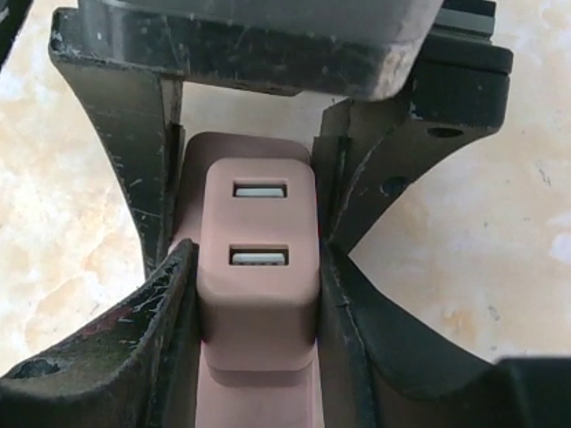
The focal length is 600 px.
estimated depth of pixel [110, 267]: 23.2cm
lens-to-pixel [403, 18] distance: 6.4cm
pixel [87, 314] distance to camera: 22.8cm
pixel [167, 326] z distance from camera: 9.8cm
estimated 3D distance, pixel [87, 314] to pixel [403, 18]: 19.5cm
